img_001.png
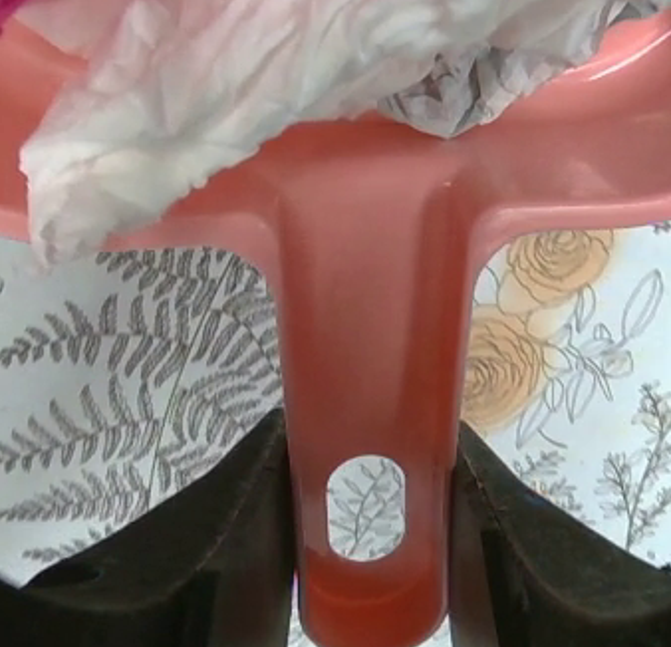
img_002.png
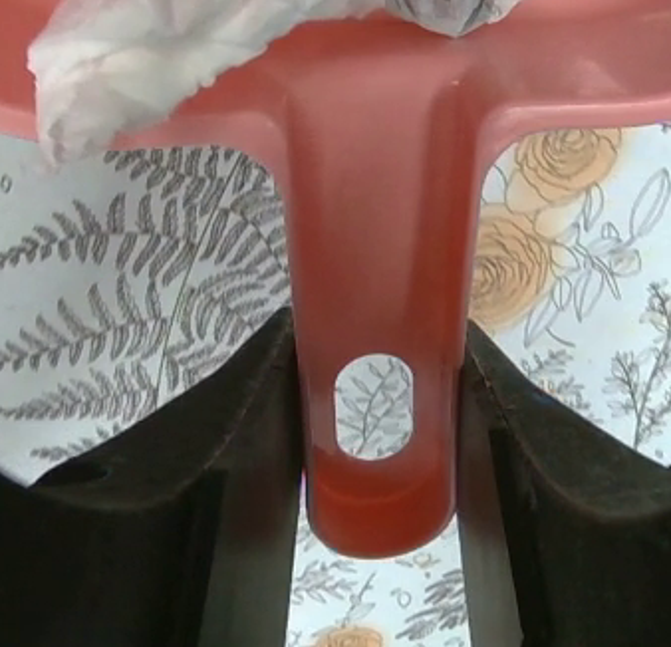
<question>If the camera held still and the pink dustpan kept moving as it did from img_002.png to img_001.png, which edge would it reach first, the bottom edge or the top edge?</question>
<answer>the bottom edge</answer>
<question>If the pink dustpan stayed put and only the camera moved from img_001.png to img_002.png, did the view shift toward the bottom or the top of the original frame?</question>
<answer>the bottom</answer>
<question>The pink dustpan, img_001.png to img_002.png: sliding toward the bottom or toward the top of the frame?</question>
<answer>toward the top</answer>
